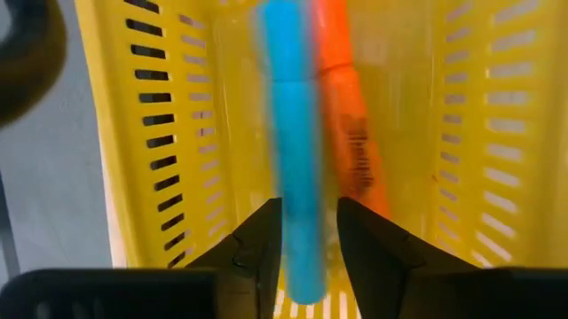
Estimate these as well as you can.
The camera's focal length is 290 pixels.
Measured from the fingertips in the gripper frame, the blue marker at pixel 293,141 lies 8 millimetres to the left, 29 millimetres up and 4 millimetres back.
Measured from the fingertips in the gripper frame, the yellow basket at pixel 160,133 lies 48 millimetres to the left, 34 millimetres up and 12 millimetres back.
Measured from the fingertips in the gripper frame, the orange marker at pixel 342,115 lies 9 millimetres to the right, 36 millimetres up and 3 millimetres forward.
